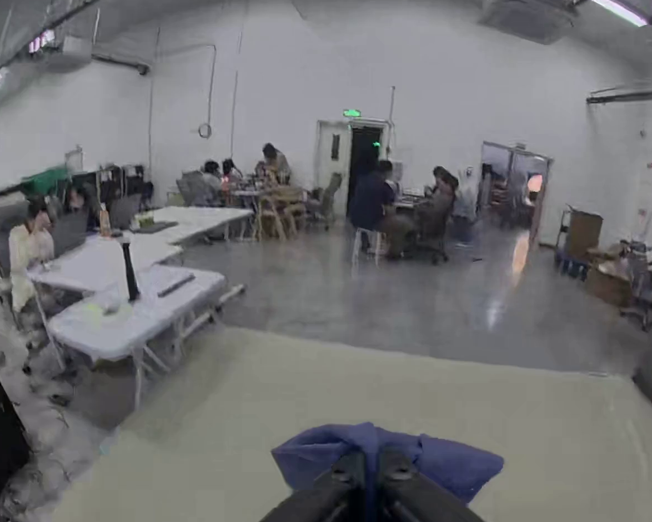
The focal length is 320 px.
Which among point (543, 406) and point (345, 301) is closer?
point (543, 406)

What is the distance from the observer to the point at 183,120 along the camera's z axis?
264.76 inches

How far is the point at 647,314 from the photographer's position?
248.7cm

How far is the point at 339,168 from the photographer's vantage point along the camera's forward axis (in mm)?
6485

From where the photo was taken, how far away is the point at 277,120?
6392 mm

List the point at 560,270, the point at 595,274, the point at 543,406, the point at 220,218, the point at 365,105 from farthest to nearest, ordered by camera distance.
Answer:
the point at 365,105 → the point at 560,270 → the point at 595,274 → the point at 220,218 → the point at 543,406

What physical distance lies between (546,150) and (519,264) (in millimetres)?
2938

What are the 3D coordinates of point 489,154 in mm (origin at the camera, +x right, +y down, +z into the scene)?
(3333, -2374, 5894)

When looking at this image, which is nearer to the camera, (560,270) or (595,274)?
(595,274)

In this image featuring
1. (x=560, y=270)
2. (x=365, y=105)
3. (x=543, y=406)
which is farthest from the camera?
(x=365, y=105)

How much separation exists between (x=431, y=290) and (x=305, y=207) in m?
2.937

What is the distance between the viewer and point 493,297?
125.60 inches

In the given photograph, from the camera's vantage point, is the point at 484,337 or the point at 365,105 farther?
the point at 365,105

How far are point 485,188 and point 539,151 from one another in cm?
147.9

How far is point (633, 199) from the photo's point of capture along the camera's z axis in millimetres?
4891

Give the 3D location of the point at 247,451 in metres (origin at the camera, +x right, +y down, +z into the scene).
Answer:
(-0.221, 0.487, 0.716)

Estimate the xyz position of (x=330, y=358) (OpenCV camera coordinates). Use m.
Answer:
(0.012, 0.360, 1.139)

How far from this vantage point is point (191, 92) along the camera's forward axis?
6507 millimetres

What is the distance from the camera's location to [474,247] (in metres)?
5.278

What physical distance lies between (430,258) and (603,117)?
221.11 inches

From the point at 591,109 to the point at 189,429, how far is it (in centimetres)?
829.2

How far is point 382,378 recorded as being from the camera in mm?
1028

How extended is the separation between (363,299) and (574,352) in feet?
6.763
